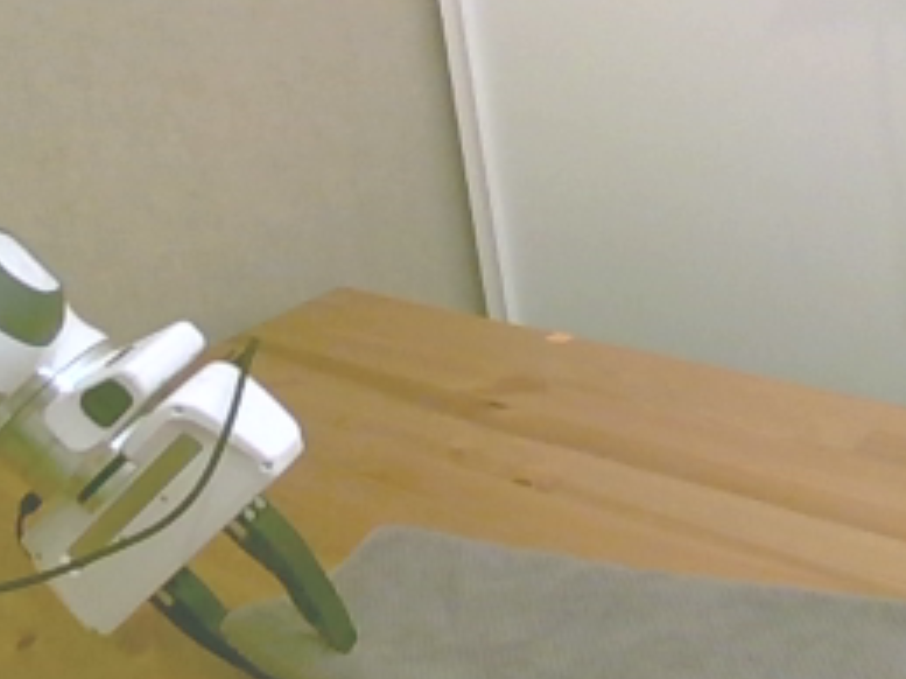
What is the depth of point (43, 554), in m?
0.818
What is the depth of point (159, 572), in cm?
79.4
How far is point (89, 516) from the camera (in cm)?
79.9
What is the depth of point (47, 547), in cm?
81.6
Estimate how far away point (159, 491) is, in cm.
77.4
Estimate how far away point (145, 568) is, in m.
0.796
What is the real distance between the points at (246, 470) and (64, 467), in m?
0.103
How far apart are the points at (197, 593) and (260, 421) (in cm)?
13.9
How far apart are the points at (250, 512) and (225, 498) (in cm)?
1.7
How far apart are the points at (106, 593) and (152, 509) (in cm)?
7.5
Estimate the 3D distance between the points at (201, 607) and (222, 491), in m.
0.098
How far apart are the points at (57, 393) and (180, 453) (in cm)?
7.4
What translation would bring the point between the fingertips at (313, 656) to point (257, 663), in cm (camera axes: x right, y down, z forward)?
-3.4, 0.8, 1.0
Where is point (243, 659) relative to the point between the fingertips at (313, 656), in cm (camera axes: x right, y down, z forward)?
-4.2, 0.4, 0.5
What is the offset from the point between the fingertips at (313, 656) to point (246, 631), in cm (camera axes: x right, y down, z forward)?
-4.3, -0.7, 2.0
